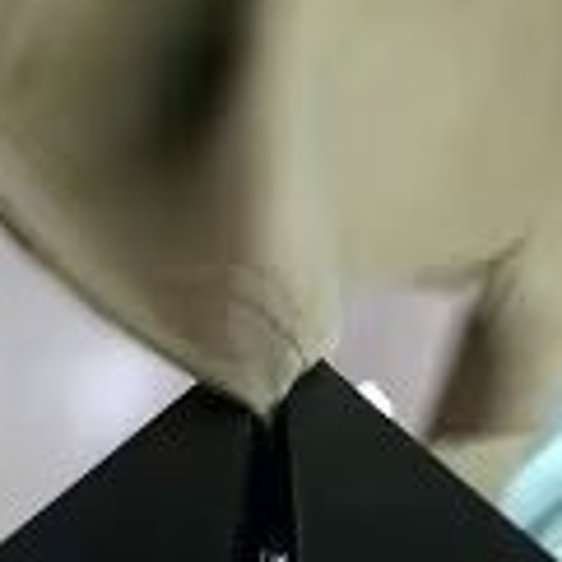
Relative to the camera, point (11, 411) sits at a depth of 34.4 cm.
The estimated depth of point (20, 373) from the camera is 34.5 cm.
Measured point to point, point (11, 411) and point (20, 373) are 1.2 cm apart.
The distance from the camera to point (545, 476) is 71.9 cm.
Seen from the camera, point (34, 411) lies at a depth of 35.2 cm.
Point (58, 415) appears at a camera distance of 36.0 cm.
